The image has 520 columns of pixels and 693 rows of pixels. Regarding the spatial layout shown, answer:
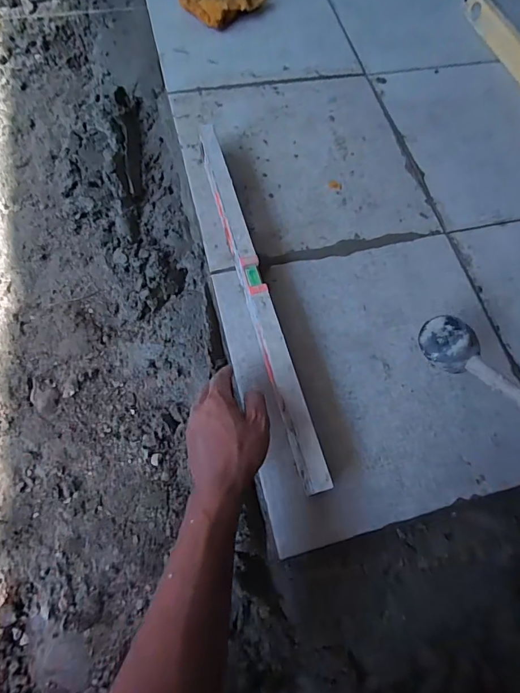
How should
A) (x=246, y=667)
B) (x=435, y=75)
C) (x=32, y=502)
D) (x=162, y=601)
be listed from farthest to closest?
1. (x=435, y=75)
2. (x=32, y=502)
3. (x=246, y=667)
4. (x=162, y=601)

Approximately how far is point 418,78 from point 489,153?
0.782 feet

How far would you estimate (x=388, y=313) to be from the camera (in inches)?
24.70

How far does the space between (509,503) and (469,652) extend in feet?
0.62

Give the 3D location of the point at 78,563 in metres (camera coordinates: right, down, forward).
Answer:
(-0.221, 0.265, 0.529)

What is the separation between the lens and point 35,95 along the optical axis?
856 millimetres

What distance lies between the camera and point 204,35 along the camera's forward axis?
85.8 cm

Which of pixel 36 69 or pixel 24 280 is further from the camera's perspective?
pixel 36 69

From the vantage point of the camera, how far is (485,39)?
898mm

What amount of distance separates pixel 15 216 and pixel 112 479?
1.588ft

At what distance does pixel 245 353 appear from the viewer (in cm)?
59.2

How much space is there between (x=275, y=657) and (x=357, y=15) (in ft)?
3.90

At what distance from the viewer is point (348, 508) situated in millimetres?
520

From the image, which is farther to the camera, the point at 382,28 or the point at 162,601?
the point at 382,28

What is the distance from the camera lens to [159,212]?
71.3cm

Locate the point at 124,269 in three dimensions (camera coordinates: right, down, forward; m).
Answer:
(-0.211, -0.120, 0.667)

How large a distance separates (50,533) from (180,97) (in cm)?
75.7

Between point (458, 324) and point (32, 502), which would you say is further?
point (32, 502)

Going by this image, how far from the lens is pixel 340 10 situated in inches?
36.56

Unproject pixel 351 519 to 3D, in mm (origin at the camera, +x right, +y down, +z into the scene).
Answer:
(112, 211, 515)

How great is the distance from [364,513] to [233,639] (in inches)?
7.95

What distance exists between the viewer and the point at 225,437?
0.42 m

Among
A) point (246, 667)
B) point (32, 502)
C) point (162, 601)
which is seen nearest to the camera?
point (162, 601)
